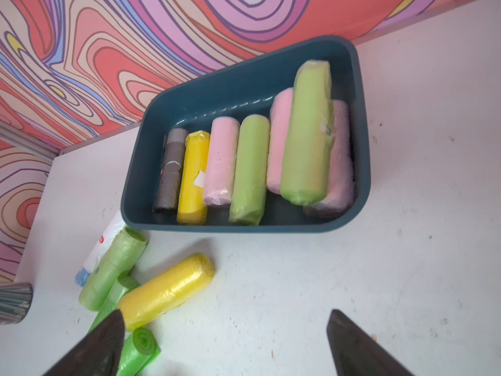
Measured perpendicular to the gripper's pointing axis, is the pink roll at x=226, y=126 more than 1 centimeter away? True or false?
true
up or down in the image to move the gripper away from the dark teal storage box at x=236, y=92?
down
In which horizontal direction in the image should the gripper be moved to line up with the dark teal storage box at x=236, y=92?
right
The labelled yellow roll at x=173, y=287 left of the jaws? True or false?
true
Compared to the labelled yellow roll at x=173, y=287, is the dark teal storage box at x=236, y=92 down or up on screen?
up
